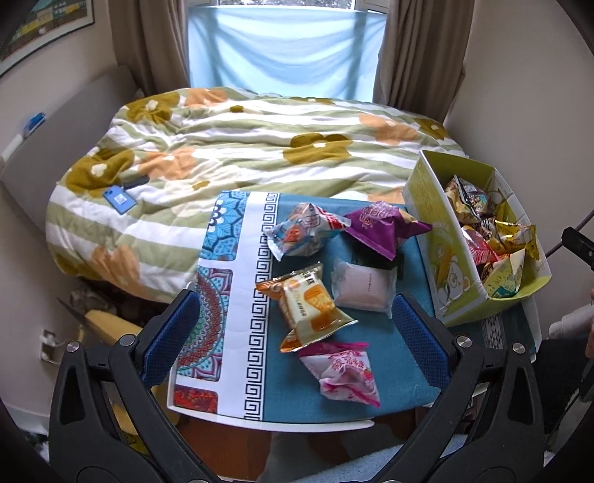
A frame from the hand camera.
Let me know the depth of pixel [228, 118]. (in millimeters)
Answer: 895 mm
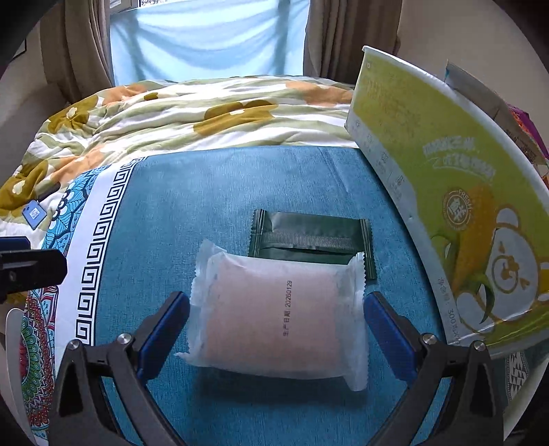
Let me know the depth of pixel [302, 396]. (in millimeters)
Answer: 96 mm
